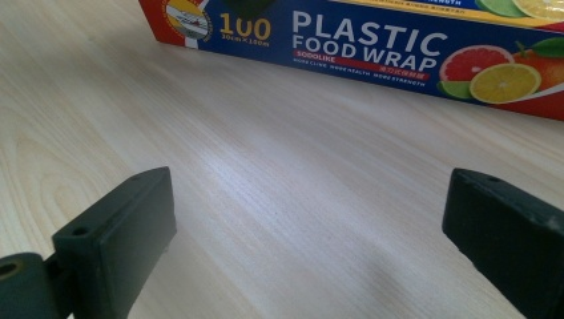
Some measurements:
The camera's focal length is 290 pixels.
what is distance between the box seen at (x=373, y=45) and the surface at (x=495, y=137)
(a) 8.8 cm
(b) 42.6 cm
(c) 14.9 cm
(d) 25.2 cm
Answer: (a) 8.8 cm
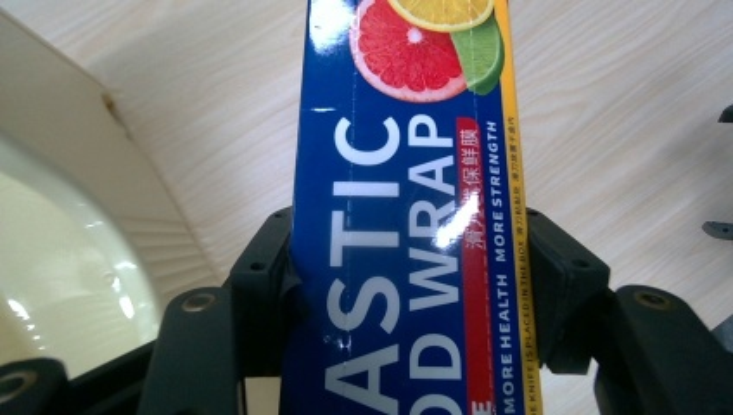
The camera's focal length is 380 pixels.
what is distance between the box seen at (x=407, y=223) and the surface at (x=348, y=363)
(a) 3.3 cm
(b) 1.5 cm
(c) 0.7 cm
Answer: (a) 3.3 cm
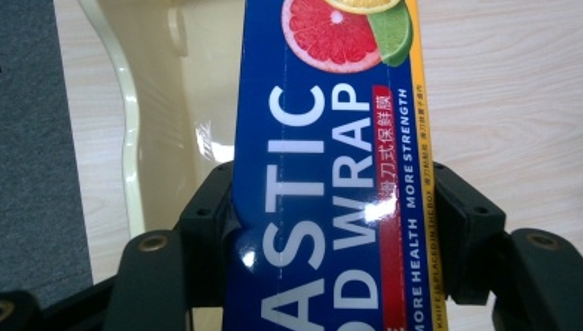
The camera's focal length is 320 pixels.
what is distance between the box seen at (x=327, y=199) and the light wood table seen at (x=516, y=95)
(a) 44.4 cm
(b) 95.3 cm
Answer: (a) 44.4 cm
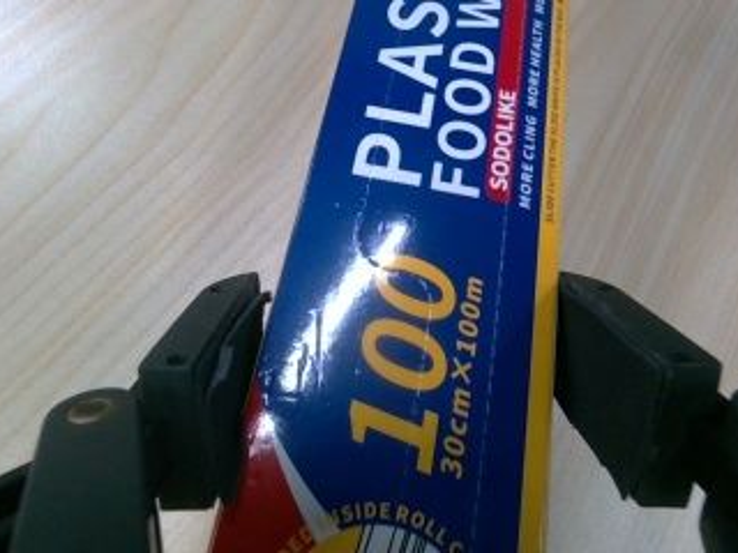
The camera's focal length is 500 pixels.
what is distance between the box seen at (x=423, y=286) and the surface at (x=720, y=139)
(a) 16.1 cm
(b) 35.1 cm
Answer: (a) 16.1 cm
